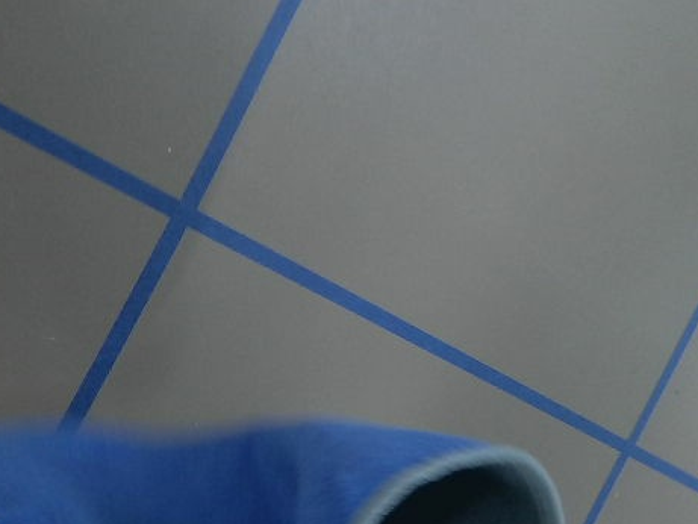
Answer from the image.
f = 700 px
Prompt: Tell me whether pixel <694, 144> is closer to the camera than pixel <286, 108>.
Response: No

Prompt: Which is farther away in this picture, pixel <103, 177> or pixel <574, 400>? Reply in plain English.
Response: Depth comparison of pixel <103, 177> and pixel <574, 400>: the farther is pixel <574, 400>.

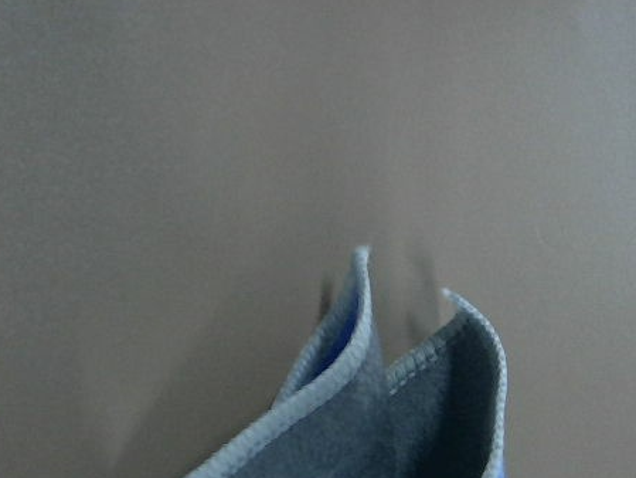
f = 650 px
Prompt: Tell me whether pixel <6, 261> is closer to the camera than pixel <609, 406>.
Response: Yes

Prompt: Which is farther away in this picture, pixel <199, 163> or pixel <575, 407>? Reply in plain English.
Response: Depth comparison of pixel <199, 163> and pixel <575, 407>: the farther is pixel <575, 407>.

